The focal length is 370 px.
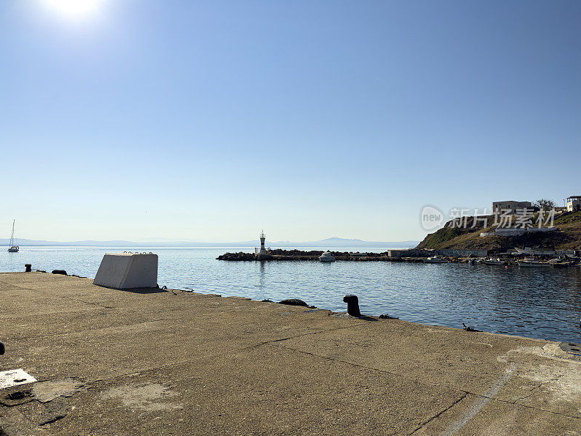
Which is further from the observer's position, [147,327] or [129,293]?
[129,293]

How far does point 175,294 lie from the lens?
576 inches

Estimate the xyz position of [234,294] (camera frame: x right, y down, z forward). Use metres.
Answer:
(-6.34, 8.61, 41.82)

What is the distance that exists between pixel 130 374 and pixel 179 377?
72cm

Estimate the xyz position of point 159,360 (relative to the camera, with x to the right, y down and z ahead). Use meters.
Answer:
(-2.12, 2.31, 6.03)

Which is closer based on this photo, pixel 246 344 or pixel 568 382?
pixel 568 382

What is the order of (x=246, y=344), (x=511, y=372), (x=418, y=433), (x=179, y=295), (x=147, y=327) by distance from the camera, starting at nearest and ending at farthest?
(x=418, y=433), (x=511, y=372), (x=246, y=344), (x=147, y=327), (x=179, y=295)

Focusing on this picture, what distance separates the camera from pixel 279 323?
9.18 metres

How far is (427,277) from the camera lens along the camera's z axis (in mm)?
66039

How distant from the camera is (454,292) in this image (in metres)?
44.4

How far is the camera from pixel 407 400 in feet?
14.7

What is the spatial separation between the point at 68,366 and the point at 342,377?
4.12 m

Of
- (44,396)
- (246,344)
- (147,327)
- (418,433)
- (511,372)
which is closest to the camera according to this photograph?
(418,433)

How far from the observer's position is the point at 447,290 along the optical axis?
45668mm

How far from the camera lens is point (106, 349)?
661cm

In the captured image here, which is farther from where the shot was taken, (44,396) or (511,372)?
(511,372)

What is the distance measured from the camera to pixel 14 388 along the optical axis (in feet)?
15.5

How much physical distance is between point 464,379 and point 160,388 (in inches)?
165

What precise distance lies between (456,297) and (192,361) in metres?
38.5

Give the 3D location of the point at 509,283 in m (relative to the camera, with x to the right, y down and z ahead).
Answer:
(30.96, 9.38, 52.53)

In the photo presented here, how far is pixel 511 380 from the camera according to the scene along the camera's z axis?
5.22 meters

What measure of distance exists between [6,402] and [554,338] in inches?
913

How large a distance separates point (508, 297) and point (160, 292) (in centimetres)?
3723
